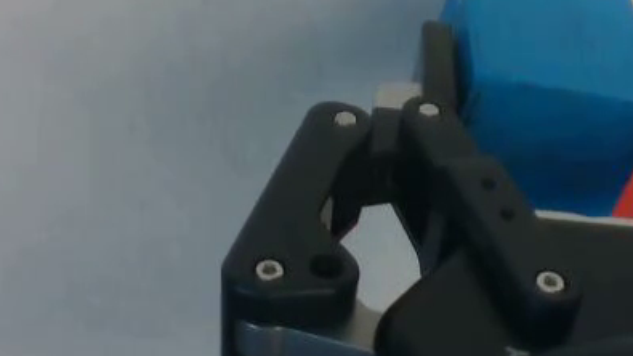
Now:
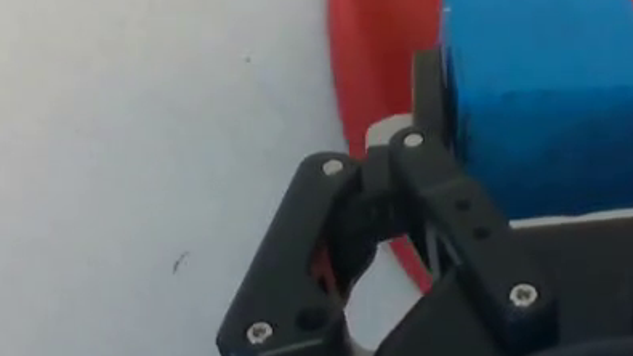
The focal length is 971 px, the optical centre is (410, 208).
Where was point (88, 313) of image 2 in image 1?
out of view
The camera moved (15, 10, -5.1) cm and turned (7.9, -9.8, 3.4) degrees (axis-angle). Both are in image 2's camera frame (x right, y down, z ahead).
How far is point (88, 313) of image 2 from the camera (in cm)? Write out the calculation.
In image 1: out of view, so can't triangulate
Depth by eye ~ 51.0 cm
